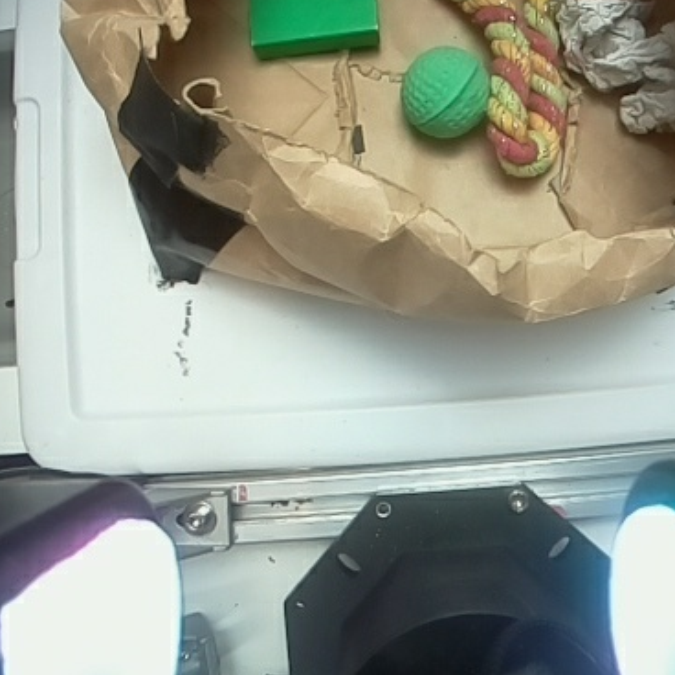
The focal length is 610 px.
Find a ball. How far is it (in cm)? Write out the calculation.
Location: (446, 94)
Edge pixels: (444, 46), (444, 138)
Size in pixels = 138 − 46 = 92 px
Real size ≈ 4.0 cm
Distance = focal length × real size / size in pixels = 610 × 4.0 / 92 = 26.5 cm
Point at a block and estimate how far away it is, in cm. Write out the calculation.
Location: (314, 19)
Edge pixels: (249, 25), (379, 10)
Size in pixels = √((379 − 249)² + (25 − 10)²) = 131 px
Real size ≈ 6.3 cm
Distance = focal length × real size / size in pixels = 610 × 6.3 / 131 = 29.3 cm
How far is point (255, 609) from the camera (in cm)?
28.3
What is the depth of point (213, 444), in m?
0.29
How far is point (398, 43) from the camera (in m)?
0.30
